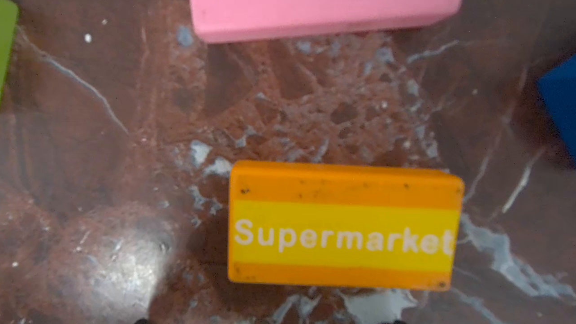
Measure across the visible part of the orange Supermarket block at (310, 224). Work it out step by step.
Real size ≈ 5.8 cm
Edges: (228, 221), (457, 232)
Size in the image = sqrt((457 - 228)^2 + (232 - 221)^2) = 229 px
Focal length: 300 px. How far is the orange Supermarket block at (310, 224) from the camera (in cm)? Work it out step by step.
Depth = focal length * real size / size in the image = 300 * 5.8 / 229 = 7.6 cm
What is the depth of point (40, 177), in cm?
9.1
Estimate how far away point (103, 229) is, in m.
0.094
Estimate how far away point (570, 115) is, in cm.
7.9
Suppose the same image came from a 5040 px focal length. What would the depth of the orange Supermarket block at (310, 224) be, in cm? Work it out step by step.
Depth = focal length * real size / size in the image = 5040 * 5.8 / 229 = 127.7 cm
